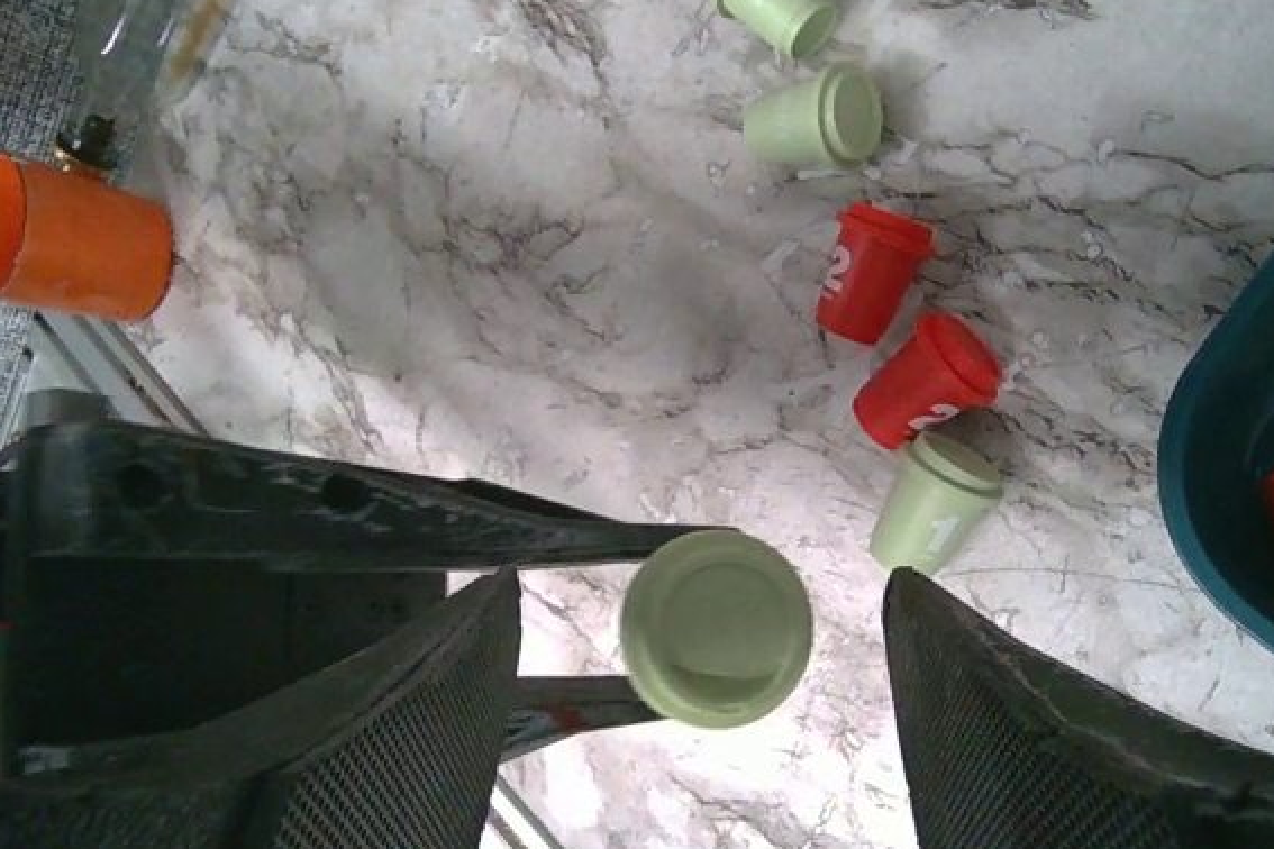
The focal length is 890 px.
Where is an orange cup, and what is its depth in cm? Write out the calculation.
Position in the image: (77, 243)
Endpoints: (67, 310), (87, 177)
Size in pixels = √((87 - 67)² + (310 - 177)²) = 134 px
Physical size ≈ 8.1 cm
Depth = focal length · physical size / size in pixels = 890 · 8.1 / 134 = 53.8 cm
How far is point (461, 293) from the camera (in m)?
0.430
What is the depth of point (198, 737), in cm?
8.0
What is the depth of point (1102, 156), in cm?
28.5
